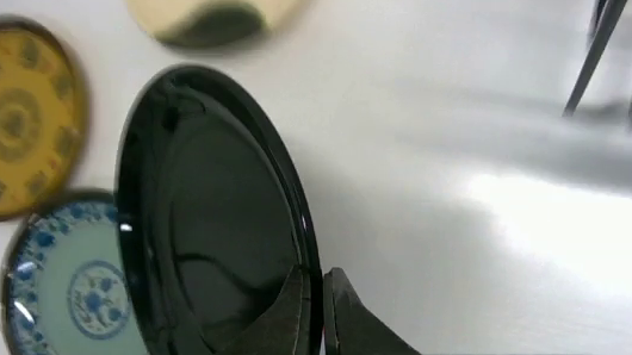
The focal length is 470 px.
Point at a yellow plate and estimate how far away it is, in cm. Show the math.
Position in the image: (12, 104)
Endpoints: (11, 19), (11, 217)
Apparent size = 217 - 19 = 198 px
Physical size: about 14.8 cm
Depth = focal length * physical size / apparent size = 470 * 14.8 / 198 = 35.1 cm
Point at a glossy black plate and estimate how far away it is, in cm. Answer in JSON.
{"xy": [216, 225], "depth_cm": 19.3}
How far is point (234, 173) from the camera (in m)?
0.18
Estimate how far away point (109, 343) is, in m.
0.32
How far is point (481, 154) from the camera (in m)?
0.26
